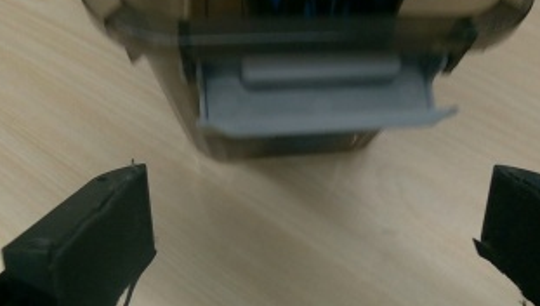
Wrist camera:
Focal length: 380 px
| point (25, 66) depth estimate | 265 mm |
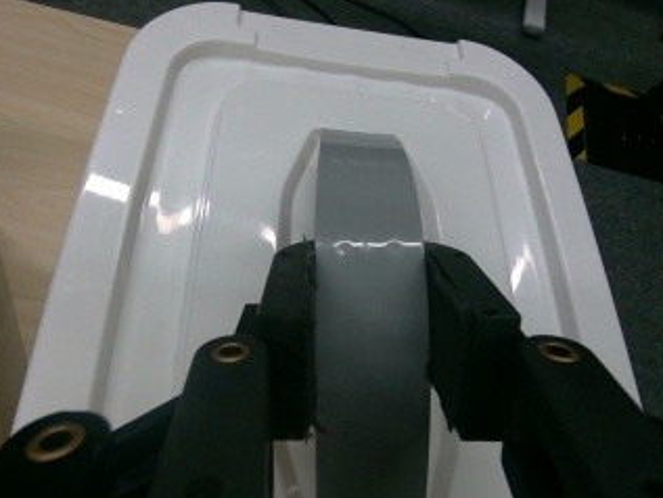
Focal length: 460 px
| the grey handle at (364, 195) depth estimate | 119 mm |
